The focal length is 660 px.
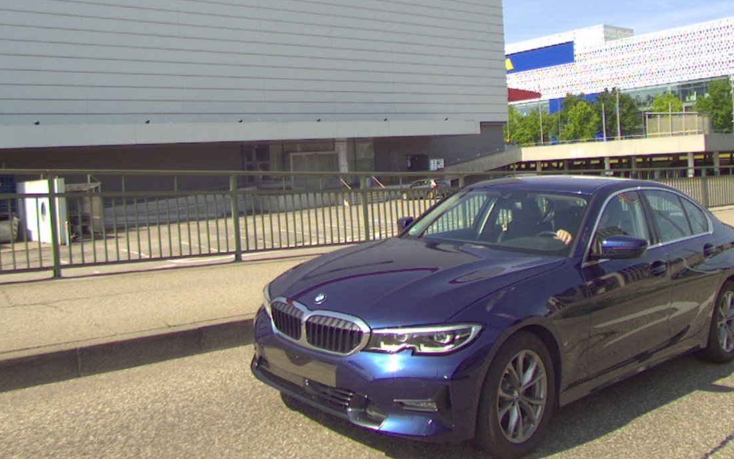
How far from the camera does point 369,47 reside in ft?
180

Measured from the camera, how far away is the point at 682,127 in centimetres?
5573

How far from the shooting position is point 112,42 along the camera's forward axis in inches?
1608

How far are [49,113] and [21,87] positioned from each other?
218 cm

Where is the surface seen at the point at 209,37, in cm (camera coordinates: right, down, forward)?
(-1109, -1298, 4526)

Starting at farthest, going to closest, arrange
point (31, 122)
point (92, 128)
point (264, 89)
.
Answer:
point (264, 89) > point (31, 122) > point (92, 128)

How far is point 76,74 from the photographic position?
1553 inches

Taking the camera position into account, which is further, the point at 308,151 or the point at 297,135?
the point at 308,151

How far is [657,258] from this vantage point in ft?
15.5

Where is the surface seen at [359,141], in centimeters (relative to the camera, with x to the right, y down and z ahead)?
(-64, -708, 5544)

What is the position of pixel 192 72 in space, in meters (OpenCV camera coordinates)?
(-12.08, -10.44, 44.61)

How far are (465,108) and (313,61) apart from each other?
18.0m

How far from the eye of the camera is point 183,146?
4506 centimetres

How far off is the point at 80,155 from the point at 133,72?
630 centimetres

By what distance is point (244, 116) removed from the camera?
47.4 m

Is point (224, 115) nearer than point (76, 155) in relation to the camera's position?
No

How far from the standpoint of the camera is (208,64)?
45.4 metres

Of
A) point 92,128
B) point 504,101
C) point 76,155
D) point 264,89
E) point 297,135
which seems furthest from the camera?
point 504,101

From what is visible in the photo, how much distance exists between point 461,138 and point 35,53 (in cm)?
3886

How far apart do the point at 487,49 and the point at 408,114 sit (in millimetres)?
12753

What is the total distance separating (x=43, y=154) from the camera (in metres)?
39.1

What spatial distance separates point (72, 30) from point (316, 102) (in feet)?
62.8

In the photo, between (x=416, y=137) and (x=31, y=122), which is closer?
(x=31, y=122)
